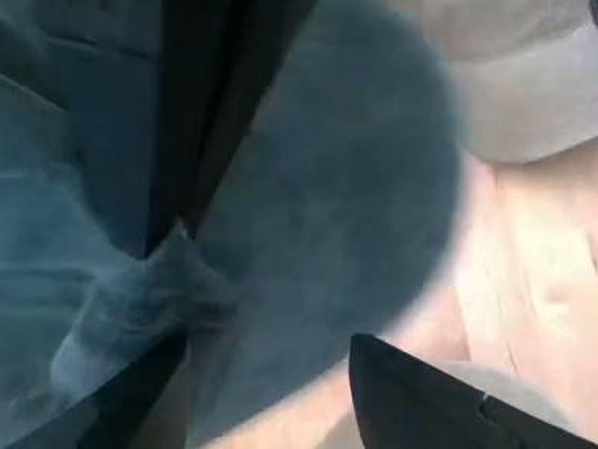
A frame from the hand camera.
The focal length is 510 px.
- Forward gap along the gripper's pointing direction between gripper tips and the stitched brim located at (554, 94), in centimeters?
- About 27.4 centimeters
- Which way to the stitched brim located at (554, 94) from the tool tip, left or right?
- Right
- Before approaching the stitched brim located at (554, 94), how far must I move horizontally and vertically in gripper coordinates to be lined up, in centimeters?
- Right 21.7 centimeters, then up 5.3 centimeters
